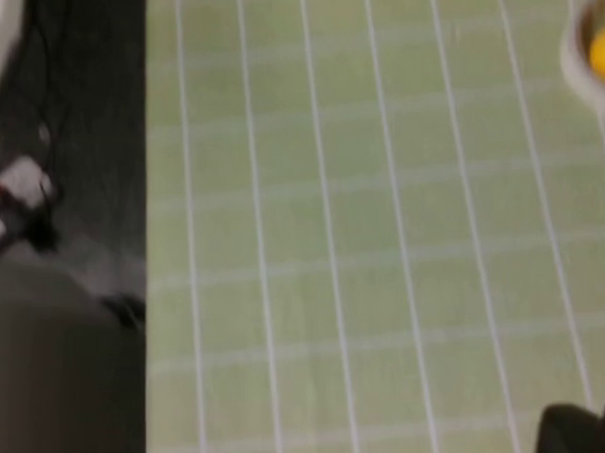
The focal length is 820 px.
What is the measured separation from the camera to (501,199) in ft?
1.58

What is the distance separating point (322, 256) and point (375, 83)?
0.11 m

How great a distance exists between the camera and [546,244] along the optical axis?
47.2 centimetres

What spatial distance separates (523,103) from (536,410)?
17.7 centimetres

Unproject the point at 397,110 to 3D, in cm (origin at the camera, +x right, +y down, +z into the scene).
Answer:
(5.6, -6.9, 49.4)

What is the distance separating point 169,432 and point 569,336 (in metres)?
0.22

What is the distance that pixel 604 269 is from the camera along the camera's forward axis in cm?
46.5

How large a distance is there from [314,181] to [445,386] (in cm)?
13.9

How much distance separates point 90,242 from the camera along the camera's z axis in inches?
51.11

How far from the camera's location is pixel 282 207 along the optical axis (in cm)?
48.5

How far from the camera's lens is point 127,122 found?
1368 millimetres

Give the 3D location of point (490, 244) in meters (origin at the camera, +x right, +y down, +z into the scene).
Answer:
(0.107, 0.010, 0.474)

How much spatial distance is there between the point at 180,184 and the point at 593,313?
0.809ft

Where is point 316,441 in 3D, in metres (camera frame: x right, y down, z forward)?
(0.007, 0.115, 0.439)

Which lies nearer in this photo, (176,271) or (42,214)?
(176,271)

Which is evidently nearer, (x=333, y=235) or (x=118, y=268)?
(x=333, y=235)

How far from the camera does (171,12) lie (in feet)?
1.76

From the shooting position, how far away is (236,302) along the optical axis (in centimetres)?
46.8

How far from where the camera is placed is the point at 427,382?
447mm

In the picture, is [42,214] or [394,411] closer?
[394,411]

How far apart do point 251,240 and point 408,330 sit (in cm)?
10.4
